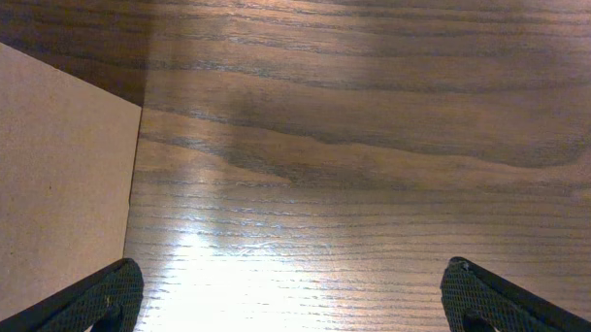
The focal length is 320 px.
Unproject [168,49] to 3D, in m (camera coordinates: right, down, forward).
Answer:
(-0.061, -0.056, 0.150)

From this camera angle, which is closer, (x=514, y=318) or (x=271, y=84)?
(x=514, y=318)

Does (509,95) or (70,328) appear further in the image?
(509,95)

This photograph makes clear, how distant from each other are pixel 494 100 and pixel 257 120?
0.115m

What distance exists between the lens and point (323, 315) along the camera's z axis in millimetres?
149

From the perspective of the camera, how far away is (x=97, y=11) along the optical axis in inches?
5.87

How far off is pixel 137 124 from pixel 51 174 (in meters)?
0.061

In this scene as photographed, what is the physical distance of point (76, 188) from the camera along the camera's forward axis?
103 mm

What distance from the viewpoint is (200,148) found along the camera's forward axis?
0.149 metres

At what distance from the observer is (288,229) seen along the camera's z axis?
0.150 metres

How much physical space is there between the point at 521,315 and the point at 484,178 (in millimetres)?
104

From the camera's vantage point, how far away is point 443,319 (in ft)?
0.495

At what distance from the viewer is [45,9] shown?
148mm

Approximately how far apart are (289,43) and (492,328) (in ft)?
0.439

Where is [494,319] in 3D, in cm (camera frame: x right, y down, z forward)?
(4.3, 3.4, 6.9)

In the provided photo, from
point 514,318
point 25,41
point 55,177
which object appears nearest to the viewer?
point 514,318

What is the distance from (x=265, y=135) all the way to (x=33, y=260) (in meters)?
0.097

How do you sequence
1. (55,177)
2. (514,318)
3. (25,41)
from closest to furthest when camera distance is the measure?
1. (514,318)
2. (55,177)
3. (25,41)

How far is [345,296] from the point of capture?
5.89 inches

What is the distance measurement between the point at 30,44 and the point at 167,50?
6.7cm

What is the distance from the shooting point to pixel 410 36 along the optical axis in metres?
0.154

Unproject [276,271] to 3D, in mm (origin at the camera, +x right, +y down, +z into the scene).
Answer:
(-9, 50, 149)

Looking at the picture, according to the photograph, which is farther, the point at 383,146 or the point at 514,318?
the point at 383,146
